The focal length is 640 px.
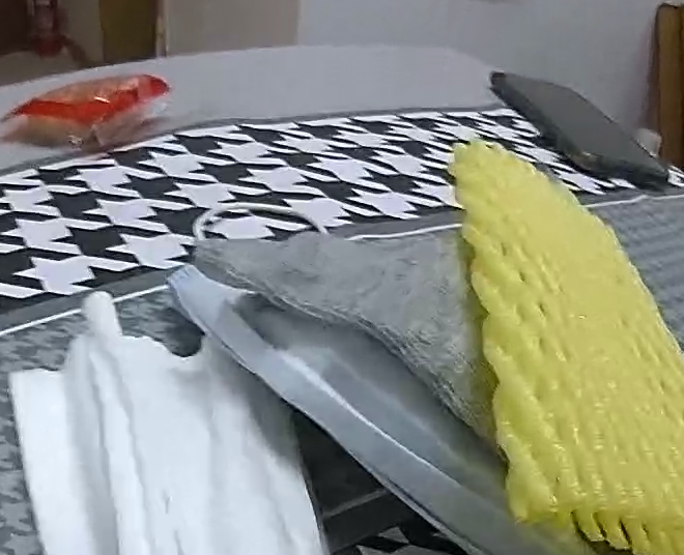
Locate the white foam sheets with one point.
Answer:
(192, 537)

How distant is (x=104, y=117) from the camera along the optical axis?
11.70 inches

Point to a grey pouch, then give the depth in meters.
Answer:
(389, 465), 0.122 meters

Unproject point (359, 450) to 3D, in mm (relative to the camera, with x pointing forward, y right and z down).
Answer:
(124, 4, 34)

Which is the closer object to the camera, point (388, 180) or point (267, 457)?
point (267, 457)

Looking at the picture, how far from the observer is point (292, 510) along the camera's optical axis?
120mm

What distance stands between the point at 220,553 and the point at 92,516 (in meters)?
0.038

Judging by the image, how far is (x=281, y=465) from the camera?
12.9cm

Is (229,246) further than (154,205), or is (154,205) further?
(154,205)

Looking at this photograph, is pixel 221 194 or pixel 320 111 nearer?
pixel 221 194

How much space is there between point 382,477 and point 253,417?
33 millimetres

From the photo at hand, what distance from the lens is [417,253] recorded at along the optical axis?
0.142 meters

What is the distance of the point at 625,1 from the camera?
1.765 metres

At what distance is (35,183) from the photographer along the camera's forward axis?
0.273 metres

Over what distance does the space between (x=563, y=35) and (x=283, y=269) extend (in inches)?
73.36

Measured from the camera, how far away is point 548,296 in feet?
0.428

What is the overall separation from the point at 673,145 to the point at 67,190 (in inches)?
89.74

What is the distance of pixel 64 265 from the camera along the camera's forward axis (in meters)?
0.220

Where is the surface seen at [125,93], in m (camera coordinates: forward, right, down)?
(0.312, -0.107, -0.101)

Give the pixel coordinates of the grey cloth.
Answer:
[358, 299]
